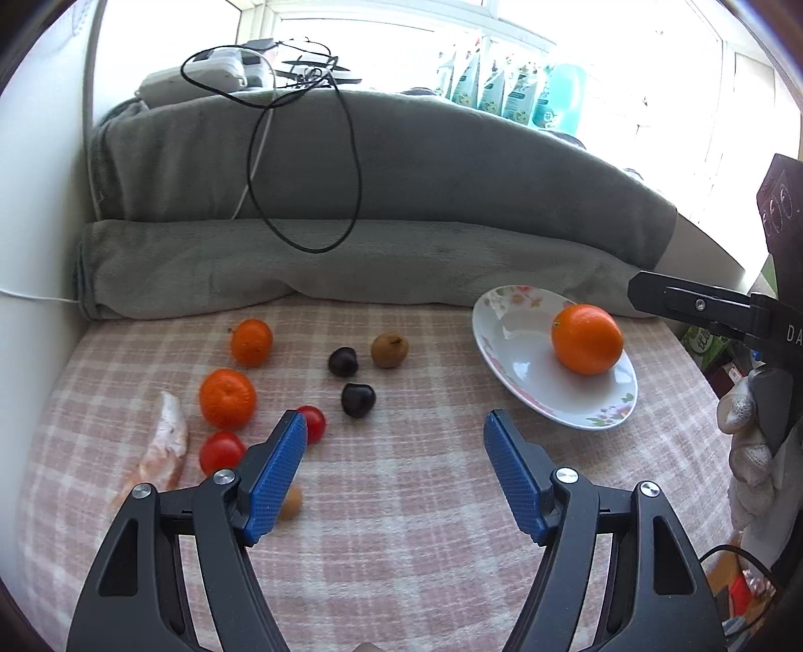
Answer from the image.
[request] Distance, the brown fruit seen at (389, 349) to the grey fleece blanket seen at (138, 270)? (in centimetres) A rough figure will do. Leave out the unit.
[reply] 26
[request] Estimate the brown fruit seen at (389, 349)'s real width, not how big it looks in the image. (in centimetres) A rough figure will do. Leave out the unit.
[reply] 3
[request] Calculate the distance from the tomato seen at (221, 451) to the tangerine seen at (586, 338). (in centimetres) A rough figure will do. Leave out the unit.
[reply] 29
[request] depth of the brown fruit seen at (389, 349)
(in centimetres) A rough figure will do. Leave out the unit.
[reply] 23
